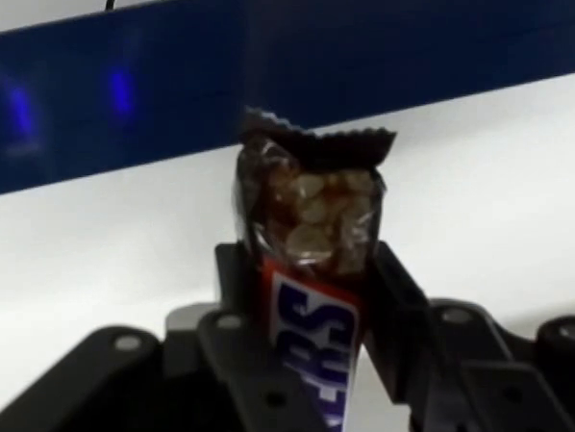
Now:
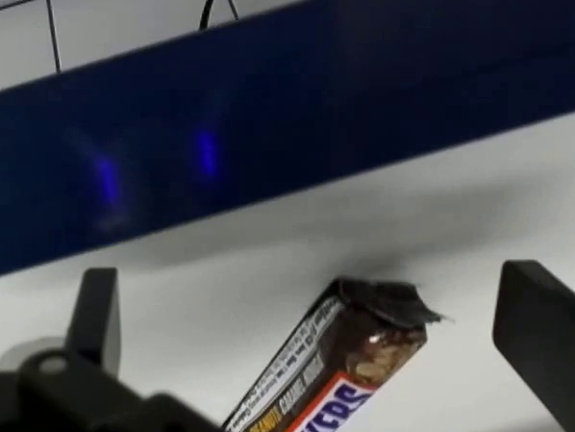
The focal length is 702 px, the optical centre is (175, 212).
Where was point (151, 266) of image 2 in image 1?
[26, 215]
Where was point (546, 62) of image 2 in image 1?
[351, 72]
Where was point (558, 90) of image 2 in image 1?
[355, 97]
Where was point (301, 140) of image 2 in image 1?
[155, 120]
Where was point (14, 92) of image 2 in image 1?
out of view
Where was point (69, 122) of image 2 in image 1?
out of view
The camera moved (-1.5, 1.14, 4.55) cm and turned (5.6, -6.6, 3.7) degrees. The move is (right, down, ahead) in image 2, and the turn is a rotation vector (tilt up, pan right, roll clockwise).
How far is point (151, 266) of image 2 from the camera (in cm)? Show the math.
In image 1: (26, 215)
Lens distortion: small
With the camera's turn undone = (26, 215) rotated by (-5.6, 6.6, -3.7) degrees = (111, 290)
Shift in x = 111 - 151 = -40 px
Pixels from centre = 111 - 175 = -64 px
Depth = (focal length * move right - pixels from centre * move ahead) / shift = (702 * (-1.5) - (-64) * 4.55) / (-40) = (-1053 - (-291.2)) / (-40) = -761.8 / (-40) = 19.0 cm
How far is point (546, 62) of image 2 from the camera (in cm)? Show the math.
In image 1: (351, 72)
Lens distortion: small
With the camera's turn undone = (351, 72) rotated by (-5.6, 6.6, -3.7) degrees = (429, 125)
Shift in x = 429 - 546 = -117 px
Pixels from centre = 429 - 175 = 254 px
Depth = (focal length * move right - pixels from centre * move ahead) / shift = (702 * (-1.5) - 254 * 4.55) / (-117) = (-1053 - 1155.7) / (-117) = -2208.7 / (-117) = 18.9 cm
